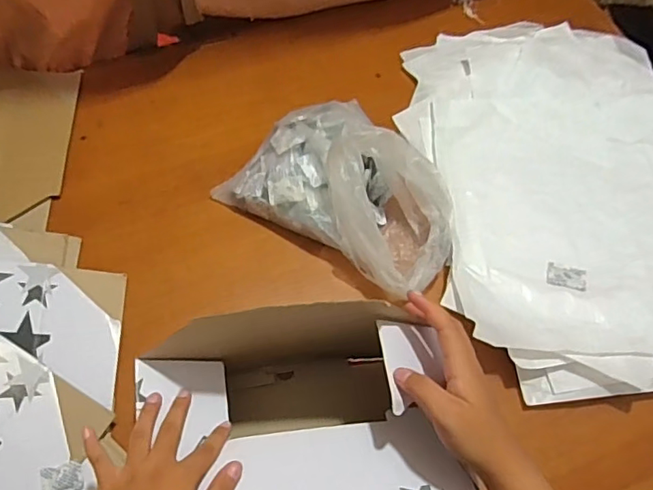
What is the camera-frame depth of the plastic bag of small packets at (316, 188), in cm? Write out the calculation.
Edge pixels: (254, 153), (449, 261)
Actual span across the line of sight ≈ 25.1 cm
Span in the image = √((449 − 254)² + (261 − 153)²) = 223 px
Focal length ≈ 540 px
Depth = focal length × actual span / span in the image = 540 × 25.1 / 223 = 60.8 cm
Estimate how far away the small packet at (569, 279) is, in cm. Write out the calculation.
Edge pixels: (546, 273), (587, 283)
Actual span across the line of sight ≈ 4.6 cm
Span in the image = √((587 − 546)² + (283 − 273)²) = 42 px
Depth = focal length × actual span / span in the image = 540 × 4.6 / 42 = 59.1 cm
